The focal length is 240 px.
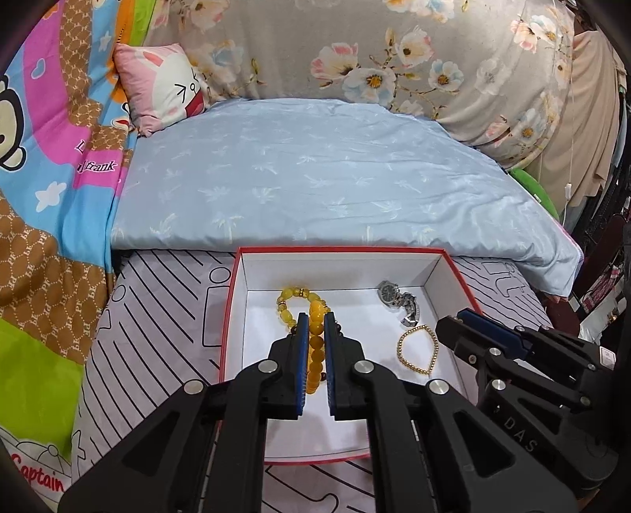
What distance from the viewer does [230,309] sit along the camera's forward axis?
17.8 centimetres

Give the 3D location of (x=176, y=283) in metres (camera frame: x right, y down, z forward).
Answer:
(-0.166, 0.032, 0.254)

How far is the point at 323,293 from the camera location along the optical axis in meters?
0.273

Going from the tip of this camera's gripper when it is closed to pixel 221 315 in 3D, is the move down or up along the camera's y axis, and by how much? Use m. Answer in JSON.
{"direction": "down", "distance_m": 0.027}

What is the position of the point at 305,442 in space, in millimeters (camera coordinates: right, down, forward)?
(-9, 153, 156)

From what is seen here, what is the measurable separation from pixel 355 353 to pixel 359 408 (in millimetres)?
25

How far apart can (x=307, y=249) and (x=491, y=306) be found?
0.899 feet

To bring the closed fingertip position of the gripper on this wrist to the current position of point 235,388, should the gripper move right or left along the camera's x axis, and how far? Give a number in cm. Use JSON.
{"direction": "left", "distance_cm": 2.3}

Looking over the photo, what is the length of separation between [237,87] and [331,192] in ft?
2.540

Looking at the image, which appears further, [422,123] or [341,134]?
[422,123]

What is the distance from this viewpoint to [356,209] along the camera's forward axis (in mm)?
344

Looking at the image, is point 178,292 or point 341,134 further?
point 341,134

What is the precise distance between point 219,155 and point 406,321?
0.439 m

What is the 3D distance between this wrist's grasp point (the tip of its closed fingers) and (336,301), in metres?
0.139

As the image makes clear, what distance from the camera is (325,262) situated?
0.247m

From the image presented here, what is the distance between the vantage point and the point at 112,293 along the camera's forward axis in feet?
0.760

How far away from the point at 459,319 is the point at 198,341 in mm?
229

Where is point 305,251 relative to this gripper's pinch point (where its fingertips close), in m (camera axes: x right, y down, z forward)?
(-0.010, -0.040, 0.104)

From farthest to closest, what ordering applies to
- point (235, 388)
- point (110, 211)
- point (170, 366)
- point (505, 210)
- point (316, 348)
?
point (505, 210), point (110, 211), point (170, 366), point (316, 348), point (235, 388)

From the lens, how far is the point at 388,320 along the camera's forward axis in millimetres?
255

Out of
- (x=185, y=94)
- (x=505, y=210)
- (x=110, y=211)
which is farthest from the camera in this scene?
(x=185, y=94)

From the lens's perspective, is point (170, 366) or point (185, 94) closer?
point (170, 366)

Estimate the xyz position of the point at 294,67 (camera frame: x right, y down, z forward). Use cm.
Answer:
(-8.1, -72.6, 72.5)

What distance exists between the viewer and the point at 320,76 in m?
0.768

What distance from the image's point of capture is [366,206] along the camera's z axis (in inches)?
13.85

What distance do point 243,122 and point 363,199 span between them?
478 millimetres

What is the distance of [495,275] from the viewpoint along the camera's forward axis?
0.325 metres
